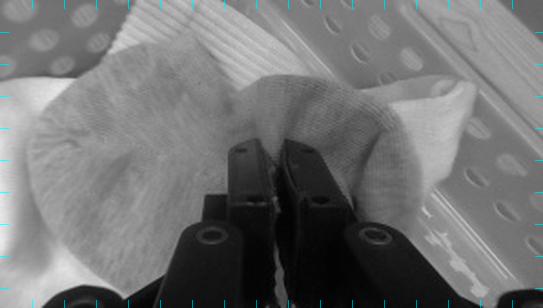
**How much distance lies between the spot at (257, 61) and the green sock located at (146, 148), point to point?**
0.048m

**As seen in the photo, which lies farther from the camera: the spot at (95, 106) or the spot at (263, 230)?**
the spot at (95, 106)

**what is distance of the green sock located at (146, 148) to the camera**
0.122m

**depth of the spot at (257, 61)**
0.136m

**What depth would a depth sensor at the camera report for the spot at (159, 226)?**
0.107m

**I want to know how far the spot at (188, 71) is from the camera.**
0.122m

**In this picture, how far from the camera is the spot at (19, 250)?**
0.114m

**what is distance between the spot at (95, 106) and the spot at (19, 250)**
0.050m

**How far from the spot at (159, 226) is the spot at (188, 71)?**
0.048m

